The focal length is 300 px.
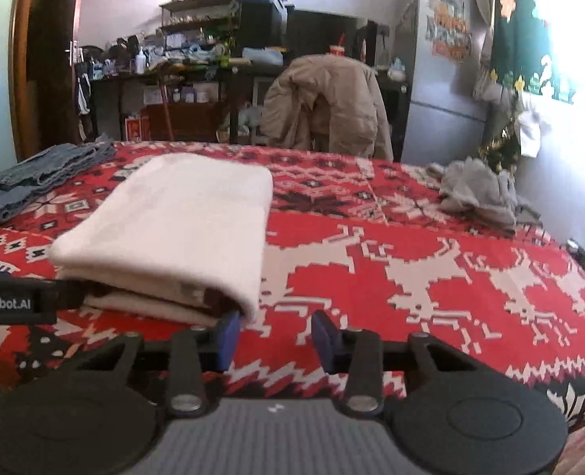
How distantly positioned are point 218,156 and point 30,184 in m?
0.331

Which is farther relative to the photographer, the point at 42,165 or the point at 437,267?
the point at 42,165

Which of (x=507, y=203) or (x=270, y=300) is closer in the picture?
(x=270, y=300)

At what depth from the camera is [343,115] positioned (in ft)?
3.423

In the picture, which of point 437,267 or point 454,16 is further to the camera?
point 454,16

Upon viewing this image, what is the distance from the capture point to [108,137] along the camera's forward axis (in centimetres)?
196.0

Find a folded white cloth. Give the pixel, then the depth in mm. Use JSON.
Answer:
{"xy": [182, 220], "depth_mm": 206}

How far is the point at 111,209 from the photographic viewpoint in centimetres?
21.1

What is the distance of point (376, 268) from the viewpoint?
248 millimetres

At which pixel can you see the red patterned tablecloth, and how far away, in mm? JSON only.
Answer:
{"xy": [429, 235], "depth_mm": 312}

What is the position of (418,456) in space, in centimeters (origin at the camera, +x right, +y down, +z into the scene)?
(2.3, 3.9, 3.9)

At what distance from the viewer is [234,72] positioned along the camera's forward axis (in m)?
1.437

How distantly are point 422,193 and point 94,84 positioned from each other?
7.651 feet

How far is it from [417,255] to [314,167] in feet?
0.908

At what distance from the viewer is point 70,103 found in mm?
1528

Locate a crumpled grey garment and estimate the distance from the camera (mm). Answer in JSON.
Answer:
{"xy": [477, 191], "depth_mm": 394}

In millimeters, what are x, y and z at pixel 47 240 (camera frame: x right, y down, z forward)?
(-247, 2, 230)

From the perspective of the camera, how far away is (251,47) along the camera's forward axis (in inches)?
57.66

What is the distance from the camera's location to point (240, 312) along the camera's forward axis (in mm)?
171

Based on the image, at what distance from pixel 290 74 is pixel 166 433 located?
1.230 m

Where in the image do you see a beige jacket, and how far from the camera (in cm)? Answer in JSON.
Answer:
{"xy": [327, 102], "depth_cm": 109.8}
